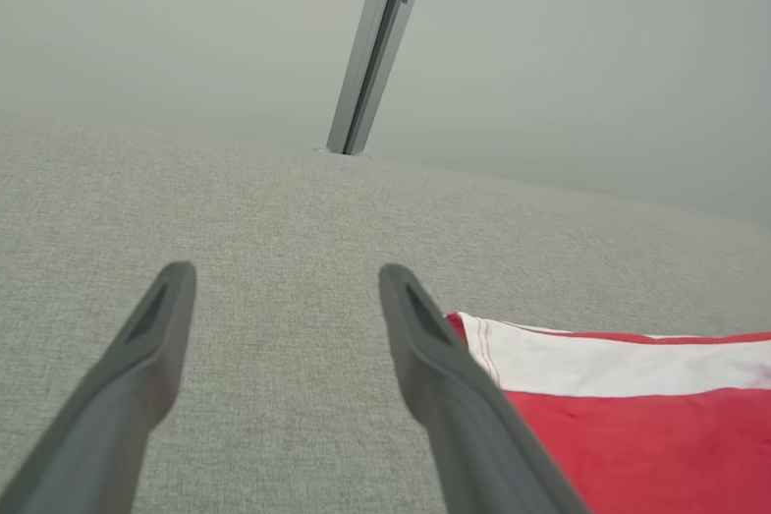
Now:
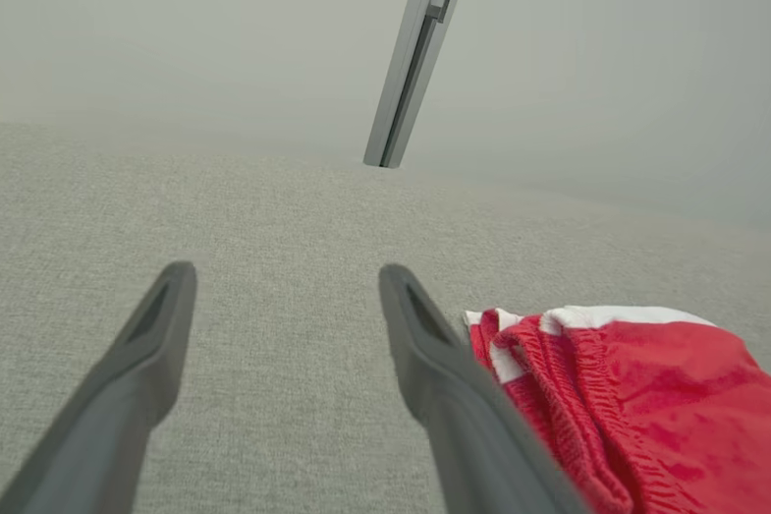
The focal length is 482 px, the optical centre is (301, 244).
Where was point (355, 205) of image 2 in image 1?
[313, 198]
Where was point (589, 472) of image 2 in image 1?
hidden
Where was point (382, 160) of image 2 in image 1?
[346, 144]
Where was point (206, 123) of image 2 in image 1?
[162, 105]
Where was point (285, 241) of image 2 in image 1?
[237, 239]
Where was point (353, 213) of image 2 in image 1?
[310, 207]
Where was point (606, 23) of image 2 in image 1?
[570, 5]
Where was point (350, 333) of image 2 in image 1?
[303, 341]
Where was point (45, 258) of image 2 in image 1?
out of view
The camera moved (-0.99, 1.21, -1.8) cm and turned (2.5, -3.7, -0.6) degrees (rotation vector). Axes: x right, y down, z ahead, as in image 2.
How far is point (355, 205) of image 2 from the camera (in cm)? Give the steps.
Same point in image 1: (313, 198)
Lens distortion: small
With the camera's turn undone = (313, 198) rotated by (-2.5, 3.7, 0.6) degrees = (345, 219)
Shift in y = 219 - 205 = 14 px
Pixels from centre = 219 - 244 = -25 px
Depth = (focal length · move down - pixels from centre · move ahead) / shift = (482 · 1.21 - (-25) · (-1.8)) / 14 = (583.22 - 45) / 14 = 538.22 / 14 = 38.4 cm
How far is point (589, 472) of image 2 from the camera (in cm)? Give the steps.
Same point in image 1: hidden, so can't triangulate
Estimated depth ≈ 17.8 cm
